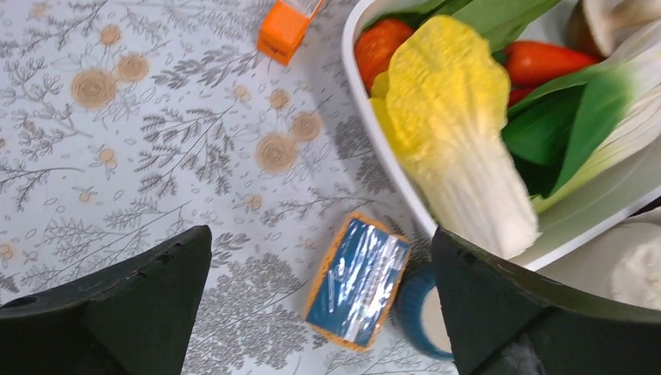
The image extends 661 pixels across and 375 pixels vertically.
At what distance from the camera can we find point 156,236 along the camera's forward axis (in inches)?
13.49

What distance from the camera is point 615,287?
0.981 feet

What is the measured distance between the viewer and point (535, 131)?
13.26 inches

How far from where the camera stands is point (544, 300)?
78mm

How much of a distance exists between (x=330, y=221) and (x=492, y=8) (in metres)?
0.26

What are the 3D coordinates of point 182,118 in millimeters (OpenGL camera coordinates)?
(-143, 67, -359)

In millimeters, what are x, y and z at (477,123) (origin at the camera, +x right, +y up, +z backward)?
(119, 52, -307)

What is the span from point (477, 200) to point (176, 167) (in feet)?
0.88

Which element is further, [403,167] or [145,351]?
[403,167]

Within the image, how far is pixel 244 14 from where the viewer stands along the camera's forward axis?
38.2cm

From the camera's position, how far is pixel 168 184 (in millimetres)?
350

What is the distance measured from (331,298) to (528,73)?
29.9cm

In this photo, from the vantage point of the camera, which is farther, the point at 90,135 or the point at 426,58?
the point at 90,135

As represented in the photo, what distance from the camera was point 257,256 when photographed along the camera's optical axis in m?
0.36

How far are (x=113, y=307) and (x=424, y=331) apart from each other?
10.93 inches

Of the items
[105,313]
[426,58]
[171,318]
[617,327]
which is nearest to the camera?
[617,327]

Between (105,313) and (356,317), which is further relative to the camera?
(356,317)

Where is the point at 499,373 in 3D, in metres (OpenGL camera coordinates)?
(0.041, -0.045, -0.091)

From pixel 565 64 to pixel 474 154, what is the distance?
18.2cm

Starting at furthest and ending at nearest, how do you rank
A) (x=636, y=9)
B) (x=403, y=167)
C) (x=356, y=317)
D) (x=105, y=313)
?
(x=636, y=9) → (x=403, y=167) → (x=356, y=317) → (x=105, y=313)

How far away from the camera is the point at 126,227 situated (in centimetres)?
33.9

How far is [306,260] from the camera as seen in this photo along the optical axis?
36.2 centimetres

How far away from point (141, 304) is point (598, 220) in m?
0.37
